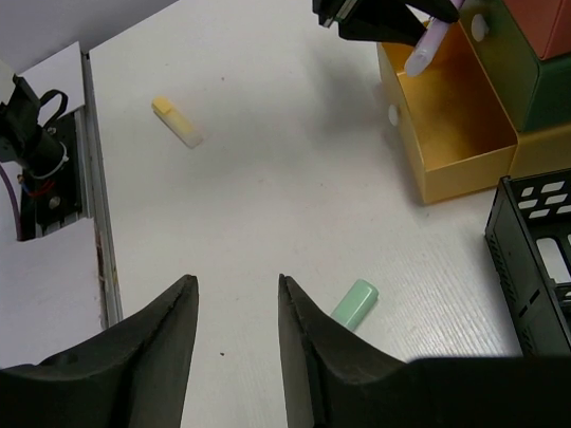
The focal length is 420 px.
How far apart sideways are the gripper tips and the purple tube seen at [429, 42], and in what direction in centimeters? Count right as positive.
Answer:
+14.3
tool tip to the drawer box seen at [542, 95], distance please
Report lengths in centimeters.
Answer:
27.2
I need to know whether the green-capped marker seen at [358, 301] is less than 10 centimetres from the hand's fingertips.
Answer:
No
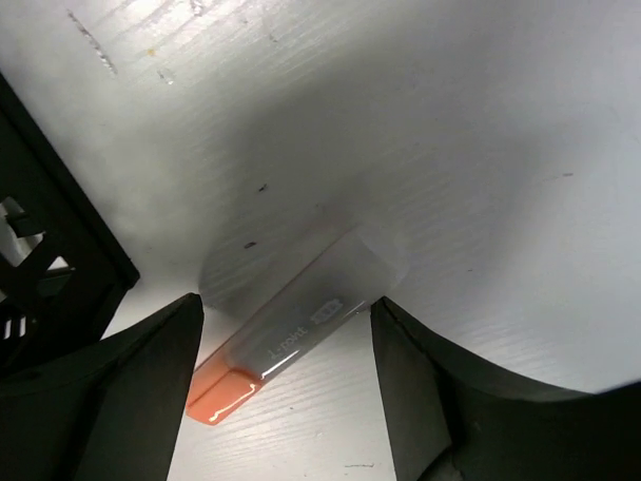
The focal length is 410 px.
How far apart sideways are the gripper tips and the orange highlighter seen at [361, 266], and in what direction in centimeters? Positive means right.
Answer:
+2.4
